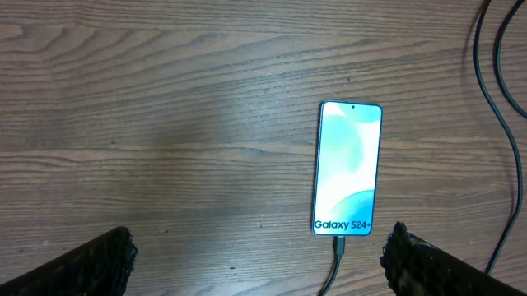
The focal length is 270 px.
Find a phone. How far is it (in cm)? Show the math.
Position in the image: (350, 119)
Edge pixels: (341, 235), (352, 103)
Apparent size = √((352 - 341)² + (235 - 103)²) = 132 px
Physical size ≈ 15.6 cm
Distance from the camera = focal length · physical size / apparent size = 270 · 15.6 / 132 = 31.9 cm
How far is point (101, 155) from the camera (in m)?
0.278
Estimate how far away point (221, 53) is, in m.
0.289
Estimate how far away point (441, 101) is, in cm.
33.3
